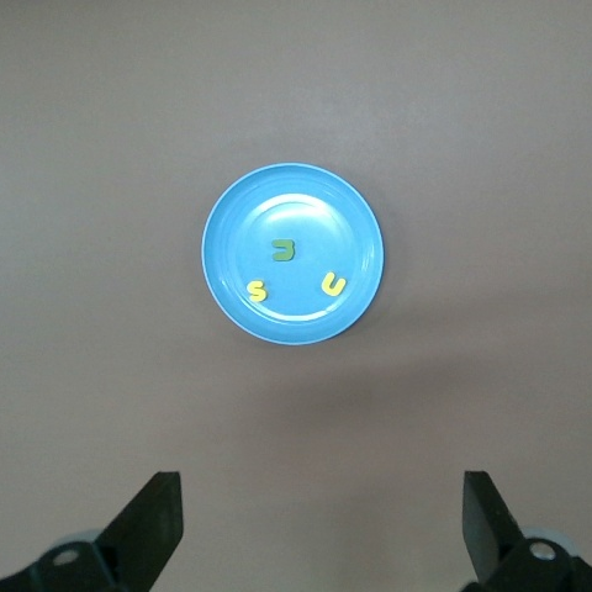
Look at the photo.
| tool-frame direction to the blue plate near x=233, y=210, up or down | Up. |
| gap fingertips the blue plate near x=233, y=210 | 42 centimetres. |
